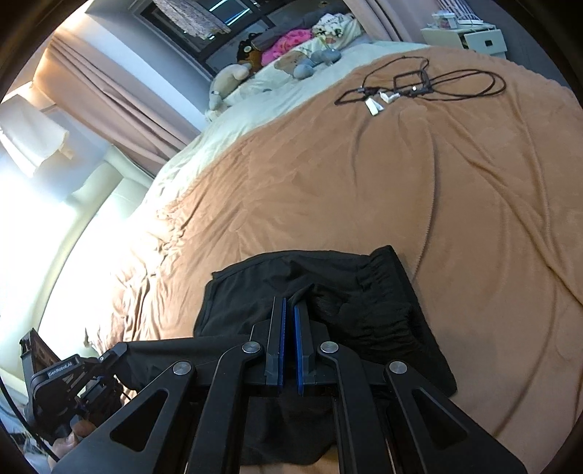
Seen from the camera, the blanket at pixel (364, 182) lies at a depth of 30.8 cm.
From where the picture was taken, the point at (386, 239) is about 24.4 cm away.
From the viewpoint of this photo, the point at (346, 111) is 45.0 cm away.
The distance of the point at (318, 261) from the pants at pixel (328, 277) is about 2.8 cm.
